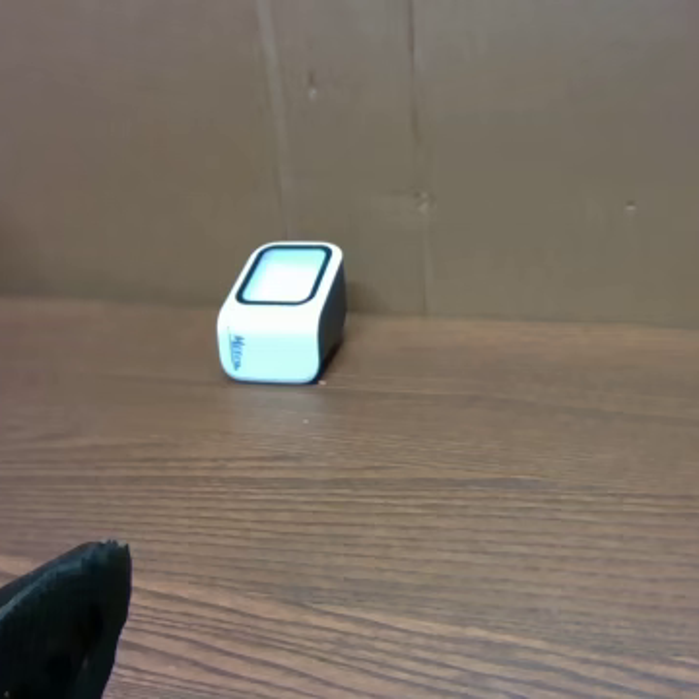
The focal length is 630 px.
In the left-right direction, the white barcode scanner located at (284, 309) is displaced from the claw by 123 millimeters to the left.
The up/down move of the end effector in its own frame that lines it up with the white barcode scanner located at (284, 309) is 115 millimeters down.
